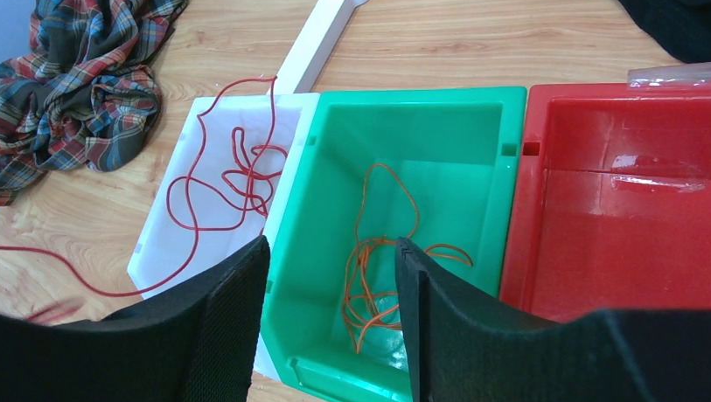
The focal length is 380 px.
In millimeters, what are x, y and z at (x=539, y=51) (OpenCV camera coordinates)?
(132, -108, 271)

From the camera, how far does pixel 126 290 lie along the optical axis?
1.219ft

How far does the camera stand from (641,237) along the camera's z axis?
0.208 m

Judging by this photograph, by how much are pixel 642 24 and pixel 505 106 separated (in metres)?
0.147

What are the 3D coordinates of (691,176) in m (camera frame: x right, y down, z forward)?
(0.182, -0.013, 0.205)

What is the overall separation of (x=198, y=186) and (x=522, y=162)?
9.21 inches

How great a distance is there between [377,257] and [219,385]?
182 millimetres

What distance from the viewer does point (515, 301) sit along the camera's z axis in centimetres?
15.5

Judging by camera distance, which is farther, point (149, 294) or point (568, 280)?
point (149, 294)

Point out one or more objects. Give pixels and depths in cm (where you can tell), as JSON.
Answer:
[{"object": "red bin", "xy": [628, 226], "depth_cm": 21.2}, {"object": "orange cable", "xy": [365, 255]}, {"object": "green bin", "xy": [444, 121], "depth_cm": 21.6}, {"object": "white bin", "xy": [234, 100], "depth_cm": 27.4}]

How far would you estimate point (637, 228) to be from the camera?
0.210 m

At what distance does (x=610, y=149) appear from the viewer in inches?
7.86

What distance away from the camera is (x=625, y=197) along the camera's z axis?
0.217 metres

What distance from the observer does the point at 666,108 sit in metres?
0.162

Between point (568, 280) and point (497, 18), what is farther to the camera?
point (497, 18)

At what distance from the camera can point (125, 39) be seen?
18.11 inches

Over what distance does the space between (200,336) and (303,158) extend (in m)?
0.157

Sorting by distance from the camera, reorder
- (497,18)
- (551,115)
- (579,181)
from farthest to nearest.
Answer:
(497,18) → (579,181) → (551,115)
